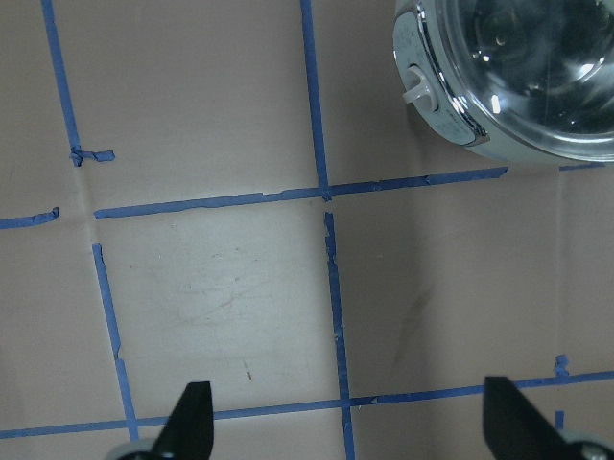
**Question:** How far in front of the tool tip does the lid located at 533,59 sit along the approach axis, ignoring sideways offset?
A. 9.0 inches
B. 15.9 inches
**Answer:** A

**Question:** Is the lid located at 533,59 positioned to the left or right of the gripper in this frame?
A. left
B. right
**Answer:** B

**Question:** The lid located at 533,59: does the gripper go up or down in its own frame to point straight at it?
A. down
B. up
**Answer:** B

